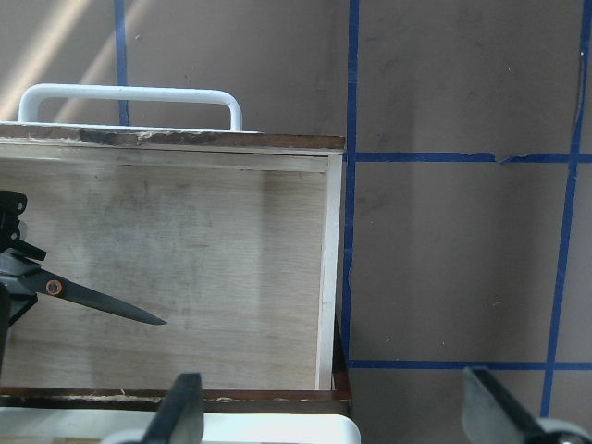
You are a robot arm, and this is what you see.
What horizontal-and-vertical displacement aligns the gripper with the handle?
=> Left by 0.202 meters; up by 0.138 meters
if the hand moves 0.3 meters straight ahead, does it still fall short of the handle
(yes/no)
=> No
